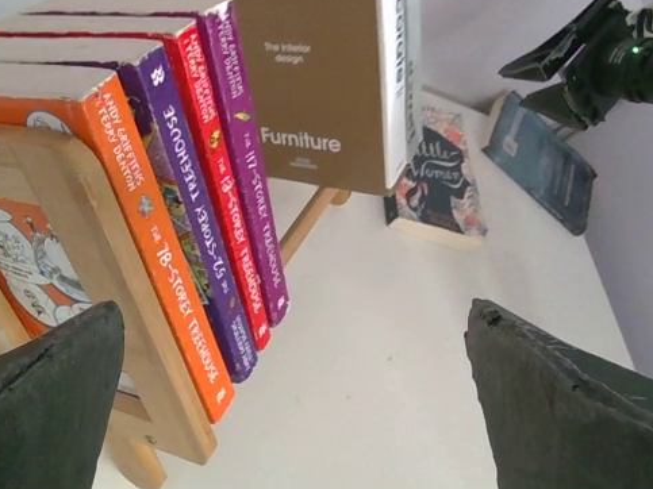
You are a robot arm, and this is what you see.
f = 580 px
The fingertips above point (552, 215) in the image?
no
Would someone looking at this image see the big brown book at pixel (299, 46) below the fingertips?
no
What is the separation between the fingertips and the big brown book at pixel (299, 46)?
roughly 0.317m
